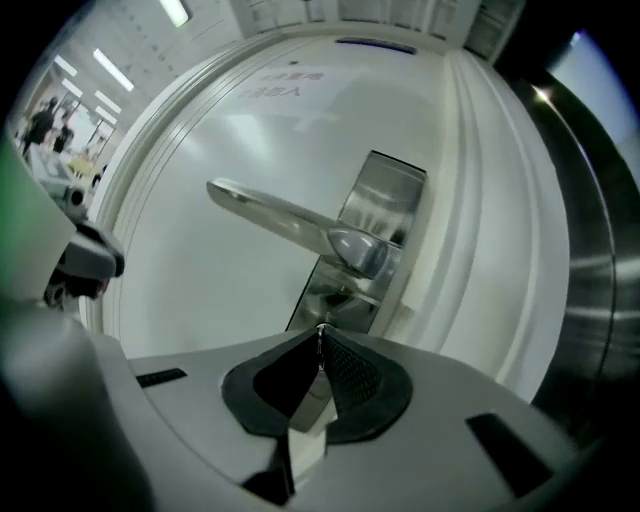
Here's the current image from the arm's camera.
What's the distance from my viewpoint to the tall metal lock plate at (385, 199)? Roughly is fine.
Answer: 0.14 meters.
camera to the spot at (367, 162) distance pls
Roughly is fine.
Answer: 0.15 meters.
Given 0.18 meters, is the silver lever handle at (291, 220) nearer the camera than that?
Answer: Yes.
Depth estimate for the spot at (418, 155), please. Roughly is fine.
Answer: 0.15 meters.
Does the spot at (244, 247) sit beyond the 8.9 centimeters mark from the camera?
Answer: Yes.
